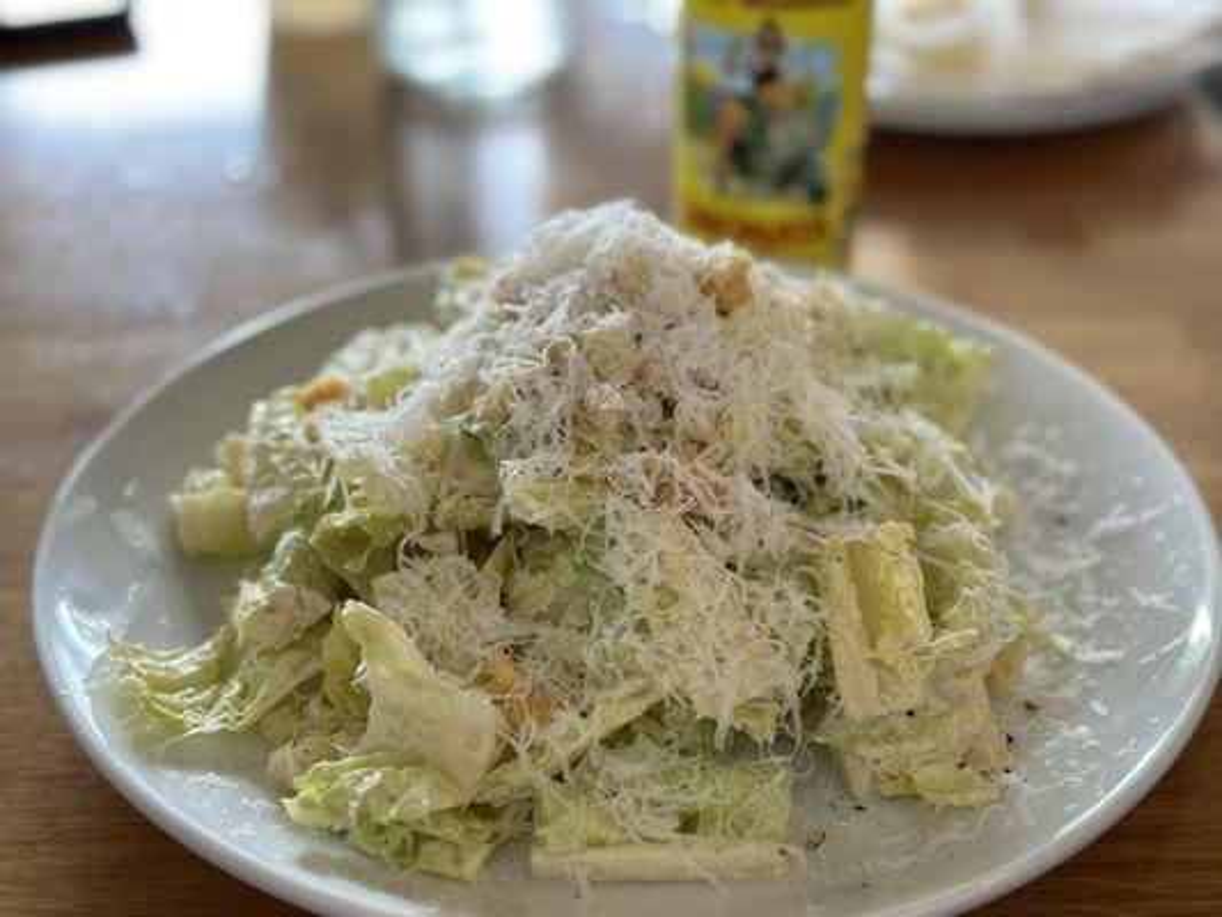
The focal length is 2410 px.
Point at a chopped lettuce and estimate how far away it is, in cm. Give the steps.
Position in the image: (606, 565)
Opposite edges: (111, 647), (1012, 516)
Size in pixels = sqrt((1012 - 111)**2 + (647 - 516)**2) = 910 px
True size ~ 19.6 cm
Distance from the camera = focal length * true size / size in pixels = 2410 * 19.6 / 910 = 51.9 cm
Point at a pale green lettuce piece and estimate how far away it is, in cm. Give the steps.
Position in the image: (663, 817)
Opposite edges: (537, 821), (789, 810)
Size in pixels = sqrt((789 - 537)**2 + (821 - 810)**2) = 252 px
True size ~ 5.1 cm
Distance from the camera = focal length * true size / size in pixels = 2410 * 5.1 / 252 = 48.8 cm
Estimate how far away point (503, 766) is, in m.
0.492
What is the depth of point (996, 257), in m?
0.755
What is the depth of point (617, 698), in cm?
49.7
